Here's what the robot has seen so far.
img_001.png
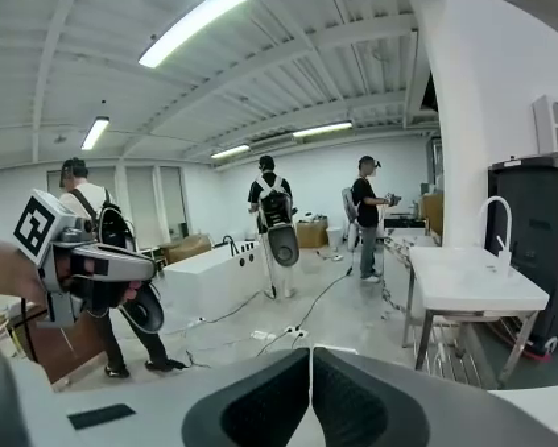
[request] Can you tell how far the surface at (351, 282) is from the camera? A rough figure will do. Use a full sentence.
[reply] The camera's distance to the surface at (351, 282) comes out to 249 cm.
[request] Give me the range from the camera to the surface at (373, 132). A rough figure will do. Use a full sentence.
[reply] The z-distance from the camera to the surface at (373, 132) is 407 cm.
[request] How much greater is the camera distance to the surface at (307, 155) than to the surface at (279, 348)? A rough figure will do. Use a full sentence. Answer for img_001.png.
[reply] Behind the surface at (279, 348), at a greater camera distance, sits the surface at (307, 155), by 358 cm.
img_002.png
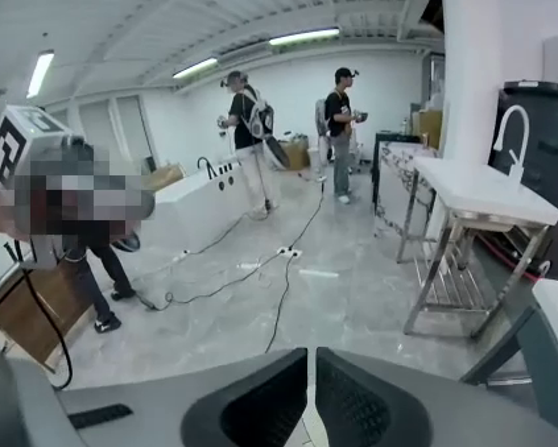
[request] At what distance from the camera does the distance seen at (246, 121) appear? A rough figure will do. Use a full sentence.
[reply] The depth of the distance seen at (246, 121) is 208 cm.
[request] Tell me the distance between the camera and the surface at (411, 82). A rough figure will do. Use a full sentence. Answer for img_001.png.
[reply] From where the picture was taken, the surface at (411, 82) is about 207 cm away.
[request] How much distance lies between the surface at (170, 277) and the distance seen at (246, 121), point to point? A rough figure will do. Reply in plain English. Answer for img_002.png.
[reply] Straight-line distance, the surface at (170, 277) to the distance seen at (246, 121): 170 cm.
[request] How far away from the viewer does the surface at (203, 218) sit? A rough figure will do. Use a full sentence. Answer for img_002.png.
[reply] The camera is separated from the surface at (203, 218) by 209 cm.
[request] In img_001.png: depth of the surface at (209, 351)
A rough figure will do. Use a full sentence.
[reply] The surface at (209, 351) appears at a camera distance of 148 cm.
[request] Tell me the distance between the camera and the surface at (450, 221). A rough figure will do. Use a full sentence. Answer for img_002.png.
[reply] The surface at (450, 221) has a depth from the camera of 53 cm.
